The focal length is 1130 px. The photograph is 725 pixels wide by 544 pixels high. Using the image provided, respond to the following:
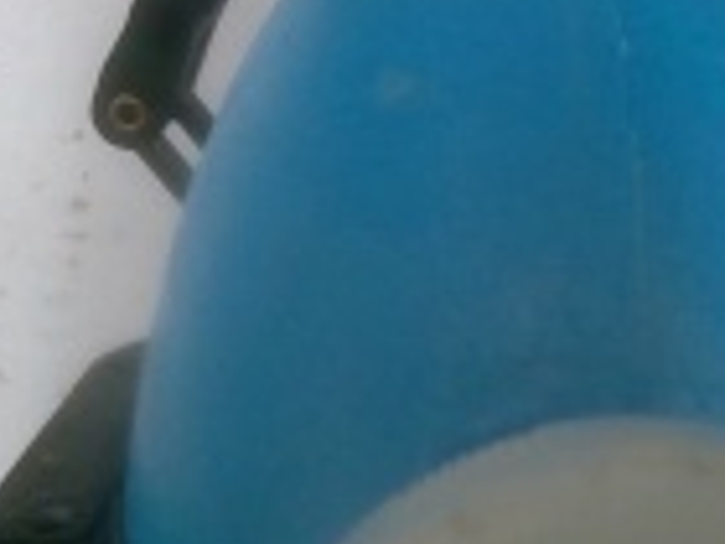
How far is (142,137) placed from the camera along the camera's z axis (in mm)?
153

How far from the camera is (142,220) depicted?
0.38 metres

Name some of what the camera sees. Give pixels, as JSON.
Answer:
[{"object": "bottle", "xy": [577, 235]}]

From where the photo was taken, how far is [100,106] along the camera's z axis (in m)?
0.15

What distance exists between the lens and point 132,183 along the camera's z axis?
14.87 inches

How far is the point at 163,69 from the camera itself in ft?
0.49

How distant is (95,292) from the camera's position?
0.38 m
